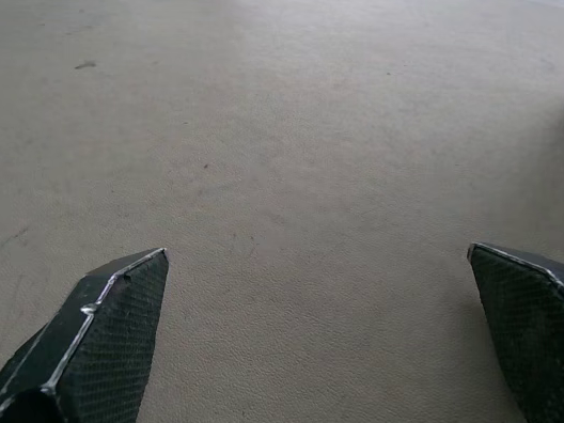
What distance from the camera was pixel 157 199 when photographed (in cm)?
12.7

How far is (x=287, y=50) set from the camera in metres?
0.191

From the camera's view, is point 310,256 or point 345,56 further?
point 345,56

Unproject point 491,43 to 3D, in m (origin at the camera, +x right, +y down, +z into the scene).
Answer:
(0.100, -0.080, 0.199)

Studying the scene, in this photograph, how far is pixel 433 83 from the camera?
17.3 cm

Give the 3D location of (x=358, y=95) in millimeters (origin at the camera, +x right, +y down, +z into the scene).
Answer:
(30, -46, 167)

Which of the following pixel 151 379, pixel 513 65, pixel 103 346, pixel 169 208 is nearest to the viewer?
pixel 103 346

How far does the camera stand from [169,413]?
86 mm

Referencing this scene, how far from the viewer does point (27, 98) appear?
0.533 feet

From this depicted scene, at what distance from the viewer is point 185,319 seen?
100 millimetres

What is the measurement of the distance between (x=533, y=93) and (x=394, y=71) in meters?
0.056

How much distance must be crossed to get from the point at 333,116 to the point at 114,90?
0.287ft

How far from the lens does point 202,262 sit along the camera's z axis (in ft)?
0.366

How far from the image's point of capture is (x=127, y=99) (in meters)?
0.162

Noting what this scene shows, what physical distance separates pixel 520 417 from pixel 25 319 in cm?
11.2

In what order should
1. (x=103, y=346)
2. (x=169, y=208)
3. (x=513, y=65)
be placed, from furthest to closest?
1. (x=513, y=65)
2. (x=169, y=208)
3. (x=103, y=346)

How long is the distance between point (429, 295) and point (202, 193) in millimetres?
71

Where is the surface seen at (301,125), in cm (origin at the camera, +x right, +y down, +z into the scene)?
(0.7, -3.1, 15.2)

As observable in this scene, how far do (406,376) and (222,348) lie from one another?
4.1cm

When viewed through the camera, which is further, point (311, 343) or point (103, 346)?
point (311, 343)

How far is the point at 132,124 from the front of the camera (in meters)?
0.152

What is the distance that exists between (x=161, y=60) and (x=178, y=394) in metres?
0.145

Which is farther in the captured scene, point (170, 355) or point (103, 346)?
point (170, 355)
